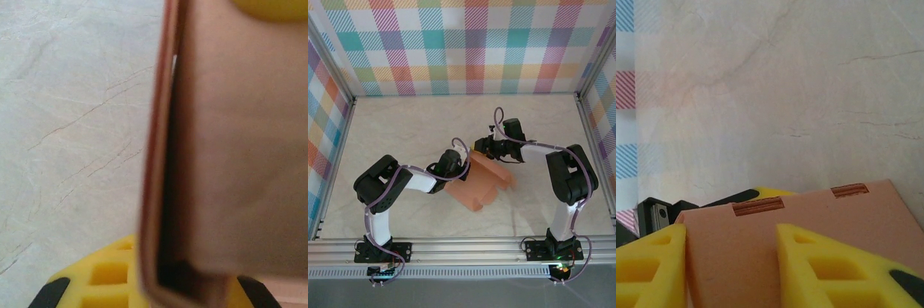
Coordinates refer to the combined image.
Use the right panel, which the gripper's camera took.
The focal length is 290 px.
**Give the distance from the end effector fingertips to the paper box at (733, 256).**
0.5 centimeters.

